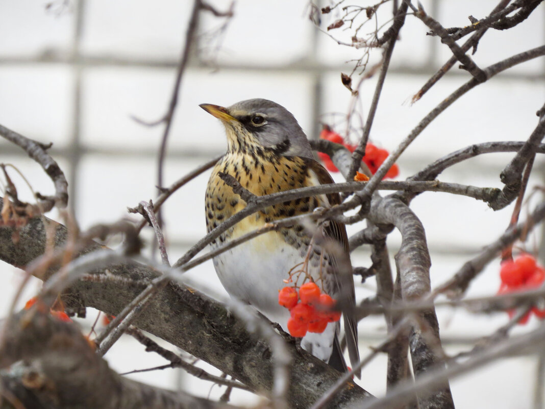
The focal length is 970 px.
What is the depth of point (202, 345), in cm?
48.9
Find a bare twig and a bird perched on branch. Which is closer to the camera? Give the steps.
Bare twig: pixel (180, 361), depth ~ 51.3 cm
Bird perched on branch: pixel (282, 247), depth ~ 60.0 cm
Depths: 51.3 < 60.0
Closer: bare twig
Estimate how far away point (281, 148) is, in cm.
65.5
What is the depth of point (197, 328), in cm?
48.8
